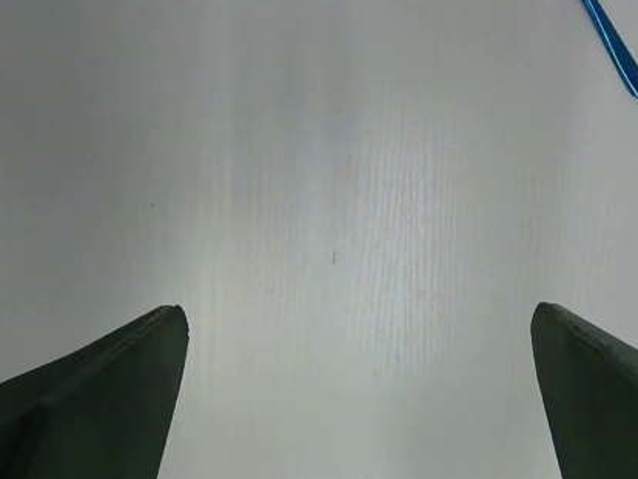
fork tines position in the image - No fork tines visible
